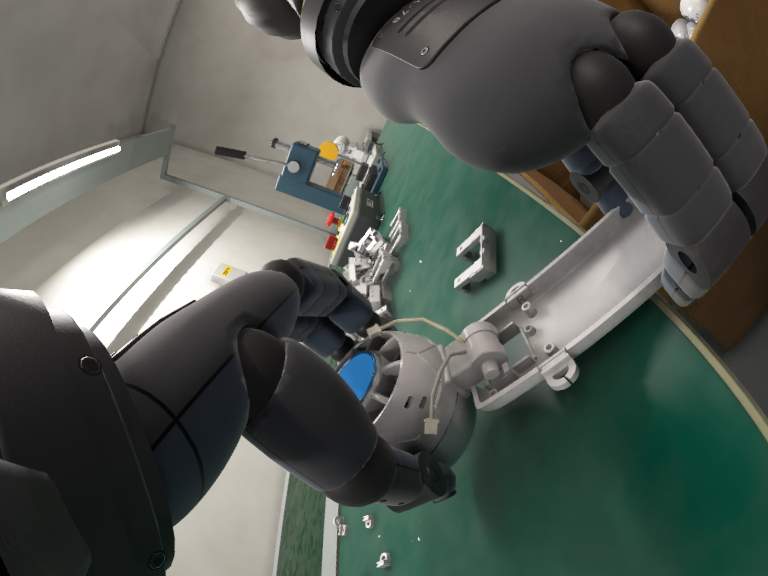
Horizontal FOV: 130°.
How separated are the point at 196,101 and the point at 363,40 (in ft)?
9.450

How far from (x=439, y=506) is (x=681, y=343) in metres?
0.152

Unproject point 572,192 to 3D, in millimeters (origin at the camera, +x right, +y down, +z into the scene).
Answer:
(426, -216, 660)

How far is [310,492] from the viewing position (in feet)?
1.496

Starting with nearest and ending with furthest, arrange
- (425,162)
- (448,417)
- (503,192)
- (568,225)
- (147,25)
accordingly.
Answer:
(448,417) < (568,225) < (503,192) < (425,162) < (147,25)

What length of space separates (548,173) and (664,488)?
70.3cm

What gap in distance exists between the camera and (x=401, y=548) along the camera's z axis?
0.578 ft

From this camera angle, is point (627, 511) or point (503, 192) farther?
point (503, 192)

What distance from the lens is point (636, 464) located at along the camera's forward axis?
0.248 feet

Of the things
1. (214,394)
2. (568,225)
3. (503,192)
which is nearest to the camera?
(214,394)

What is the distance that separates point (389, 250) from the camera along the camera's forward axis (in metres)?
0.481

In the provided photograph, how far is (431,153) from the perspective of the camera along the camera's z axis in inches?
18.26

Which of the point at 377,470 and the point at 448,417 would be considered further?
the point at 448,417

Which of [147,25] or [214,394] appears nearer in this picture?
[214,394]

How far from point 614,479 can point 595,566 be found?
0.103 feet

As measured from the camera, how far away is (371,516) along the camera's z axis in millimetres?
228

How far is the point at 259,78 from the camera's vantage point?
208.6 centimetres

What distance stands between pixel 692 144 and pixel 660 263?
0.068m

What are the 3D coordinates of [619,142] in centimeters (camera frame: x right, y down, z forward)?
(4.5, -2.7, 4.9)

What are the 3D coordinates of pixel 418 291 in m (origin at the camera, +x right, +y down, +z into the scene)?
(0.033, 0.003, 0.325)

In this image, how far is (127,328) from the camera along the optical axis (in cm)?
86.4

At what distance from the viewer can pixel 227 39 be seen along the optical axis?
1.883 meters

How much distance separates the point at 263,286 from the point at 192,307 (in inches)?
0.94
